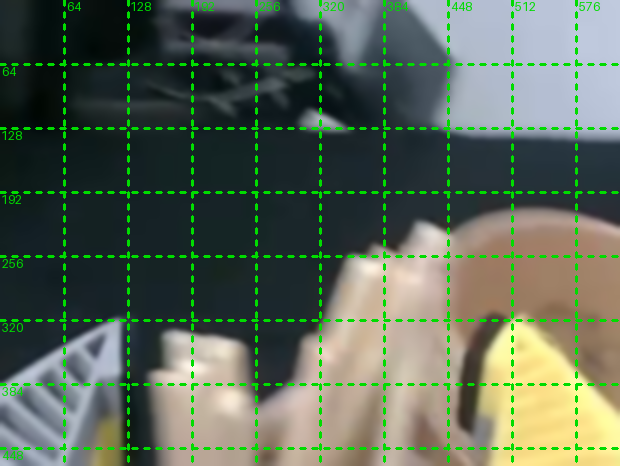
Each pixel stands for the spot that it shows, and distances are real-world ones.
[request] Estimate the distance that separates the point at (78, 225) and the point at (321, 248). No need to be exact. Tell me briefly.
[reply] Somewhere around 14 cm.
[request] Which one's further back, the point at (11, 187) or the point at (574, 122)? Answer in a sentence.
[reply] It would be the point at (574, 122).
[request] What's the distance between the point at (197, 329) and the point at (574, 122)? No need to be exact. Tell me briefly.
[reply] Around 88 cm, point to point.
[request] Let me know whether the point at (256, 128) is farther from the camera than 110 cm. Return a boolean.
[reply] False
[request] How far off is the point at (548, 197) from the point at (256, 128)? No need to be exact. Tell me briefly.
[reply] About 19 cm apart.
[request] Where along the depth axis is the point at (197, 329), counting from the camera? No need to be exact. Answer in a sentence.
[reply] That's 45 cm.
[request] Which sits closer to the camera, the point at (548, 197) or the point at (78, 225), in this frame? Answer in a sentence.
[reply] I'd say the point at (78, 225).
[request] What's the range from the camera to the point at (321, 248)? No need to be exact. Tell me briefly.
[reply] Somewhere near 52 cm.
